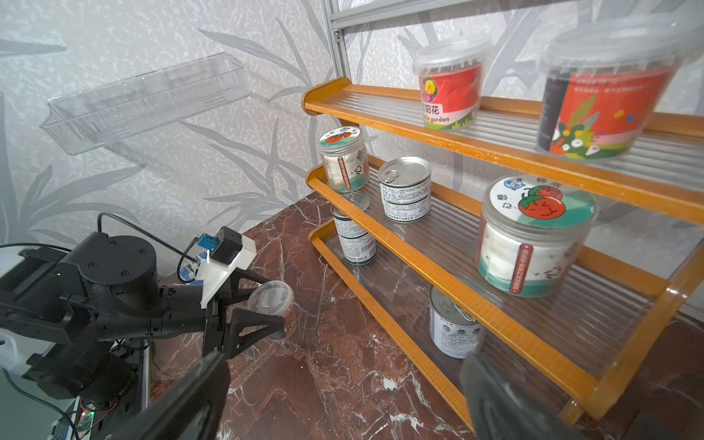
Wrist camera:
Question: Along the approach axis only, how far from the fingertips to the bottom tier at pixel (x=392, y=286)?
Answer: approximately 0.311 m

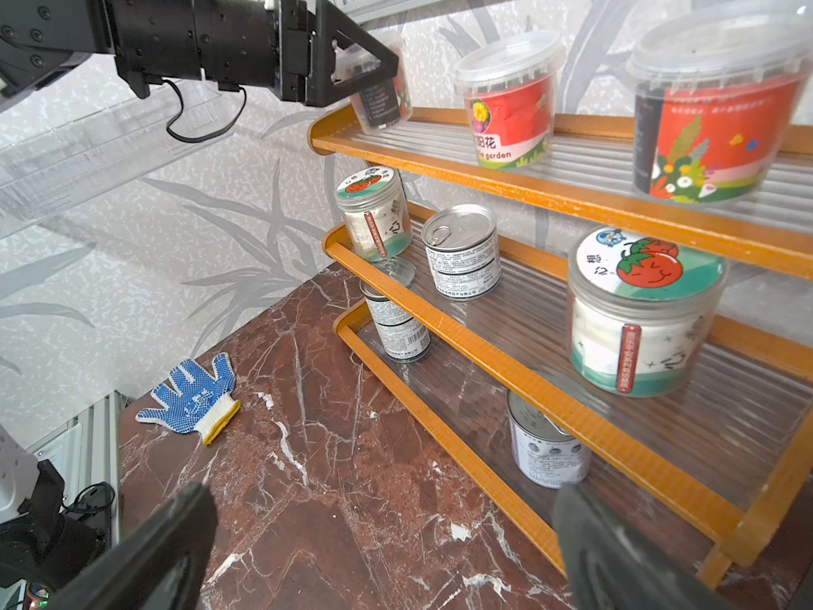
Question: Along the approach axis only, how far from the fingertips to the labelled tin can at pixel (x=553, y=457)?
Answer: approximately 0.165 m

